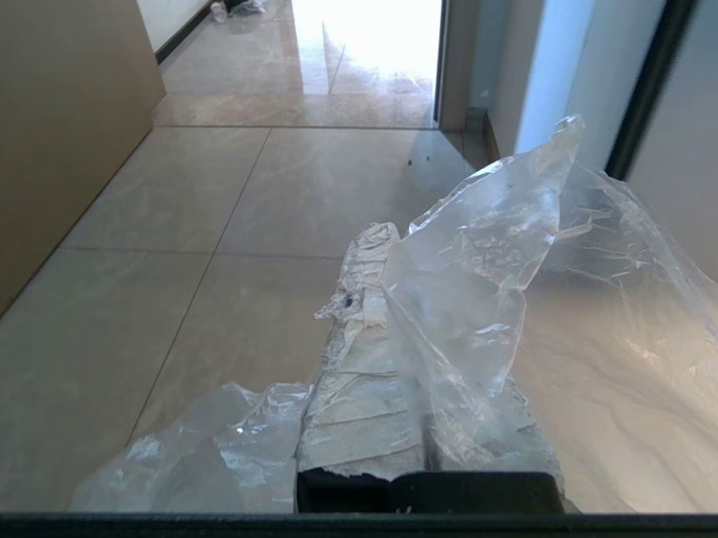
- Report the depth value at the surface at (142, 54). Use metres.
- about 1.589 m
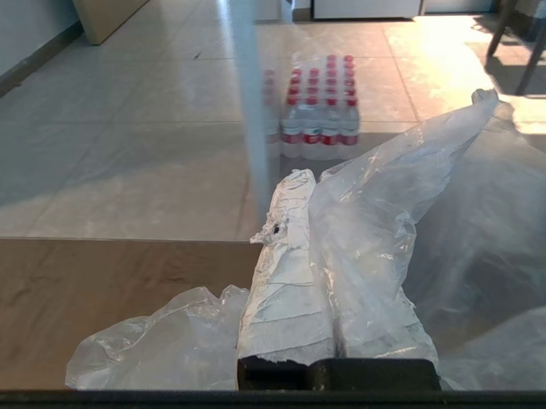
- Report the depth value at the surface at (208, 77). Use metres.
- about 1.751 m
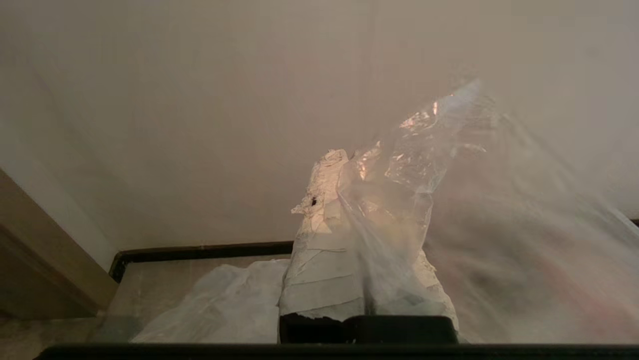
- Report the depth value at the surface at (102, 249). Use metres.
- about 0.805 m
